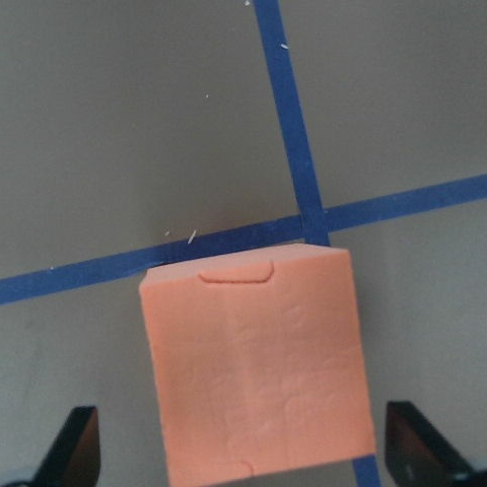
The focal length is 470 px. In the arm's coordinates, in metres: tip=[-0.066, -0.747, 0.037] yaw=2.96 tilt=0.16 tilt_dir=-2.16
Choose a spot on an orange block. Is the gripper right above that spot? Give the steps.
Orange block: at (253, 365)
Spot straight below the gripper: (239, 414)
Offset right in the picture ~ 0.002 m
Offset up in the picture ~ 0.023 m
Picture right, in the arm's axes = (cos(yaw), sin(yaw)) = (cos(2.96), sin(2.96)) = (-0.984, 0.181)
Picture up, in the arm's axes = (-sin(yaw), cos(yaw)) = (-0.181, -0.984)
Move = offset right * picture right + offset up * picture up = 0.002 * (-0.984, 0.181) + 0.023 * (-0.181, -0.984) = (-0.006, -0.022) m
Goal = tip + move = (-0.066, -0.747) + (-0.006, -0.022) = (-0.072, -0.769) m
Length of the move = sqrt((-0.006)**2 + (-0.022)**2) = 0.023 m
Lined up (within 0.02 m)? 0.023 >= 0.02, so no
